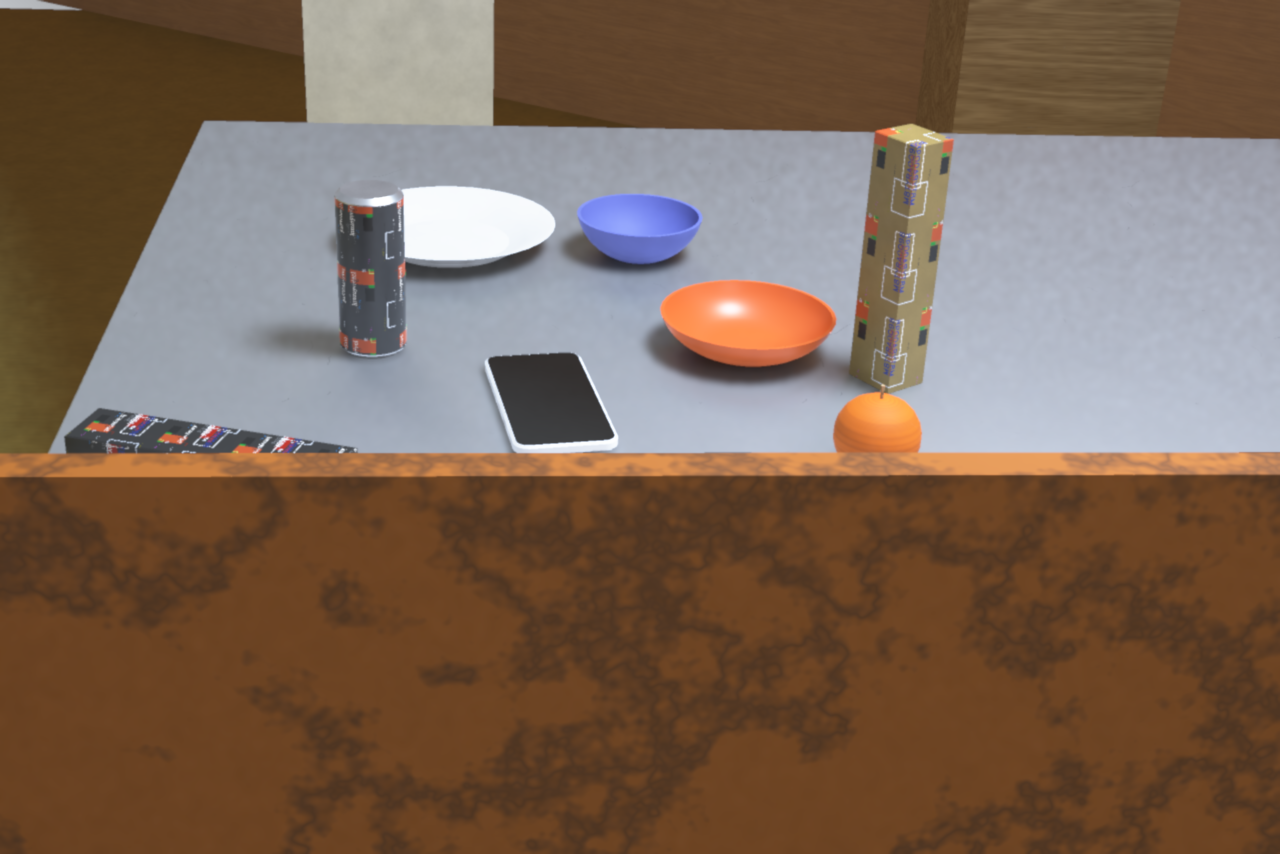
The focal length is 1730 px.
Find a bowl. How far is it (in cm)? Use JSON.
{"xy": [747, 321], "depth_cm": 146.6}
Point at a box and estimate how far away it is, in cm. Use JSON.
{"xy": [900, 256], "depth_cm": 131.4}
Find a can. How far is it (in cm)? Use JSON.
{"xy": [371, 268], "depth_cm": 134.2}
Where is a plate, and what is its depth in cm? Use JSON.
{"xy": [469, 225], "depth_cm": 165.1}
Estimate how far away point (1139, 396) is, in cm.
138.1
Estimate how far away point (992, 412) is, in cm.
134.3
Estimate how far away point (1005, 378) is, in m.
1.401
